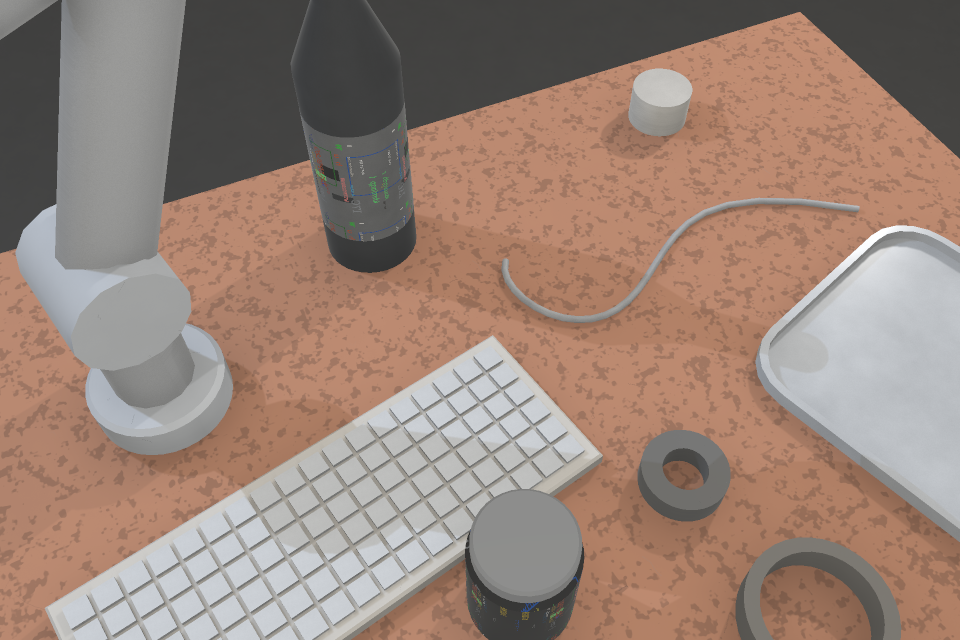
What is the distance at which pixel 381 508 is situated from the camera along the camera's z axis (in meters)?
0.610

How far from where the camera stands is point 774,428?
0.665 m

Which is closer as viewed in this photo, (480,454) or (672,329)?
(480,454)

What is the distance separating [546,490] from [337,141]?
0.932 ft

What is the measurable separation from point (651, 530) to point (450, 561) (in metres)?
0.140

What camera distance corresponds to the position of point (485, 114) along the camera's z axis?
2.848 feet

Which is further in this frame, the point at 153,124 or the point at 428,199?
the point at 428,199

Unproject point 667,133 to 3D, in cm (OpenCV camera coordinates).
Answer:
(17.6, -17.5, 84.8)

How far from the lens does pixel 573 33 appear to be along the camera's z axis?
2.121 m

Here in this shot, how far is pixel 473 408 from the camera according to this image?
65.9 cm

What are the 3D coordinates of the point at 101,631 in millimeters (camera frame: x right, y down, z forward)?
(-236, 194, 562)

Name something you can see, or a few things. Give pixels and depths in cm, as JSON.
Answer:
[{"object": "keyboard", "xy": [343, 517], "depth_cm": 60.6}]

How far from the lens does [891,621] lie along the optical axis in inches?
21.95

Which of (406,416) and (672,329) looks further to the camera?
(672,329)

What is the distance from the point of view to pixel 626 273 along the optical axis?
0.752 meters

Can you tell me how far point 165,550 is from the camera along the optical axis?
0.593 meters

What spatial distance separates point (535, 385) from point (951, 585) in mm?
308

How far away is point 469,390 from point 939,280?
402 millimetres
